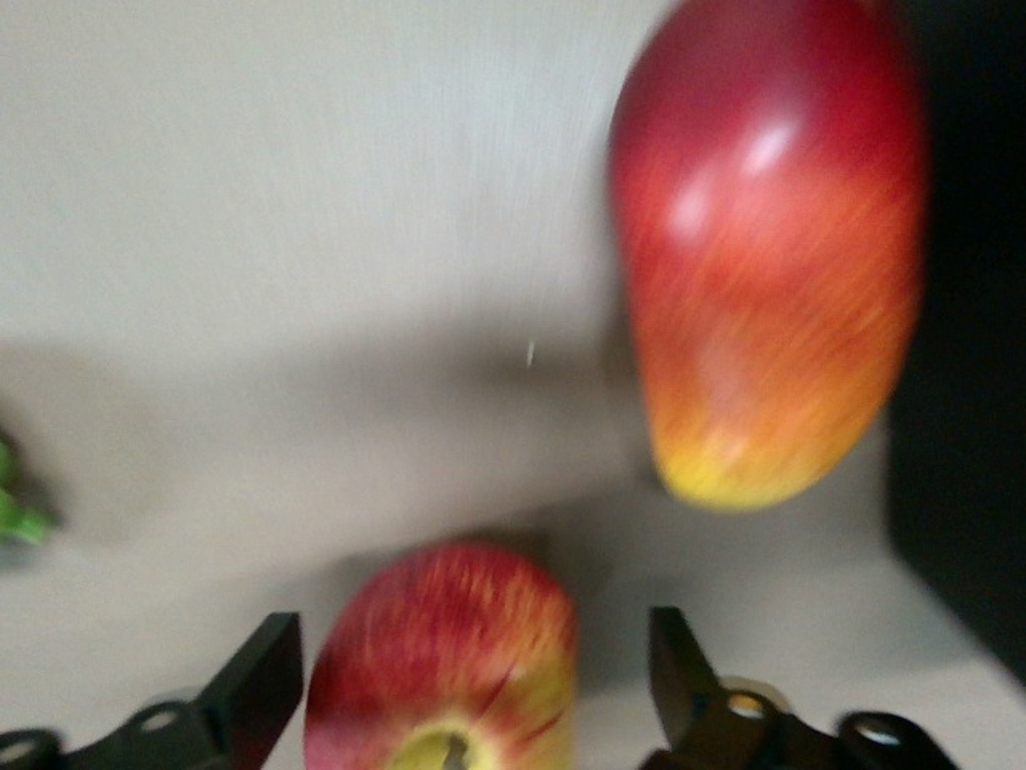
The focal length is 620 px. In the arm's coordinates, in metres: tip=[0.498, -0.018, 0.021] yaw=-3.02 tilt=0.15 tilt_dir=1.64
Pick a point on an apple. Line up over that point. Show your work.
Apple: at (441, 658)
Going straight down, the gripper lands at: (478, 627)
Error right in the picture ≈ -0.006 m
Error up in the picture ≈ 0.009 m (as if seen from straight overhead; perspective puts the point's pixel below the landing spot)
Picture right, in the arm's axes = (cos(yaw), sin(yaw)) = (cos(-3.02), sin(-3.02)) = (-0.993, -0.121)
Picture up, in the arm's axes = (-sin(yaw), cos(yaw)) = (0.121, -0.993)
Move = error right × picture right + error up × picture up = -0.006 × (-0.993, -0.121) + 0.009 × (0.121, -0.993) = (0.007, -0.008) m
Goal = tip + move = (0.498, -0.018) + (0.007, -0.008) = (0.505, -0.026) m
Distance to move = √(0.007² + (-0.008)²) = 0.011 m
Lined up before the move (within 0.02 m)? 0.011 < 0.02, so yes
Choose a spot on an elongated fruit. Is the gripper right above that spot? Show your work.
Elongated fruit: at (768, 241)
Going straight down, the gripper lands at: (478, 627)
Error right in the picture ≈ 0.059 m
Error up in the picture ≈ 0.099 m
Picture right, in the arm's axes = (cos(yaw), sin(yaw)) = (cos(-3.02), sin(-3.02)) = (-0.993, -0.121)
Picture up, in the arm's axes = (-sin(yaw), cos(yaw)) = (0.121, -0.993)
Move = error right × picture right + error up × picture up = 0.059 × (-0.993, -0.121) + 0.099 × (0.121, -0.993) = (-0.047, -0.105) m
Goal = tip + move = (0.498, -0.018) + (-0.047, -0.105) = (0.451, -0.123) m
Distance to move = √((-0.047)² + (-0.105)²) = 0.115 m
Lined up (within 0.02 m)? 0.115 ≥ 0.02, so no
